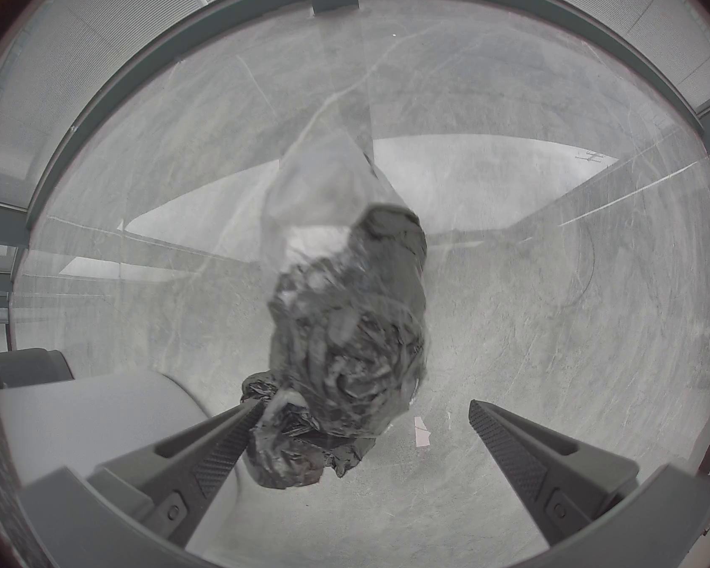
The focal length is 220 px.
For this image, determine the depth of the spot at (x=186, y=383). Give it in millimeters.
About 156 millimeters from the camera.
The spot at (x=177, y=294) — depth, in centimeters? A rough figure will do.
Maybe 16 centimeters.
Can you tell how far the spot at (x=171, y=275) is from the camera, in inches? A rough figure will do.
6 inches, roughly.
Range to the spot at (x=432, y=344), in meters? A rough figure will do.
Maybe 0.14 meters.
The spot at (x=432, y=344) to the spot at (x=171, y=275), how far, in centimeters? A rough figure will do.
Roughly 23 centimeters in a straight line.
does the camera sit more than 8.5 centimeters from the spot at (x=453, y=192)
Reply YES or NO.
YES
